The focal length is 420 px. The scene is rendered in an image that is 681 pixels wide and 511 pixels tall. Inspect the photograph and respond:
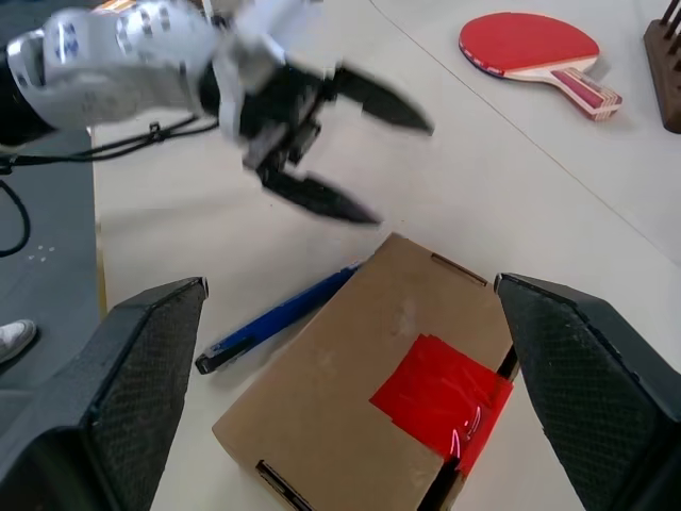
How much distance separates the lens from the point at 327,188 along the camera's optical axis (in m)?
0.253

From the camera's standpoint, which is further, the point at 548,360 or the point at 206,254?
the point at 206,254

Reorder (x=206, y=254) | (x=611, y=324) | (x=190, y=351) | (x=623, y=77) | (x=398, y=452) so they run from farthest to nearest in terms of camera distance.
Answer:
1. (x=623, y=77)
2. (x=206, y=254)
3. (x=398, y=452)
4. (x=190, y=351)
5. (x=611, y=324)

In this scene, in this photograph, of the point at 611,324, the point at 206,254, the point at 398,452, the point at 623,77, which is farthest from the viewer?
the point at 623,77

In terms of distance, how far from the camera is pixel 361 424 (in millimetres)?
179

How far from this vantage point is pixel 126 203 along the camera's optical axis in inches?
13.84

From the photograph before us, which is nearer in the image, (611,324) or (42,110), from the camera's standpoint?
(611,324)

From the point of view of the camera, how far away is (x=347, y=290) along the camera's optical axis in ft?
0.730

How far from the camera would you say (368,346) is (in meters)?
0.201

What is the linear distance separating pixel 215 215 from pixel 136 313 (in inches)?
10.95

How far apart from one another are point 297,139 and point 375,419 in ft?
0.541

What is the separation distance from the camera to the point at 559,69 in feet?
1.465

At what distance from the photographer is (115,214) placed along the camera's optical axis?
34.4 cm

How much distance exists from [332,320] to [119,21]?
211 mm

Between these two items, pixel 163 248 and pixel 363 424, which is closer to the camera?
pixel 363 424

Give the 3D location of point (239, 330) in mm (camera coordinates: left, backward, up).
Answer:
(59, -257, -46)

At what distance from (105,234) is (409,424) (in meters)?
0.279

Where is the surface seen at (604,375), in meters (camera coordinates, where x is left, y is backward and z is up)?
(-0.042, -0.065, -0.019)

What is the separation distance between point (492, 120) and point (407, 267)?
0.850 feet

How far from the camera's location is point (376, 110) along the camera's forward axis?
0.270m

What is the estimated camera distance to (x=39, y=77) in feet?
0.818

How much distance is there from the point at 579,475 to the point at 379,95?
23.8cm

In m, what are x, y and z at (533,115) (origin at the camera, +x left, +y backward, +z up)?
(-0.198, -0.418, 0.140)
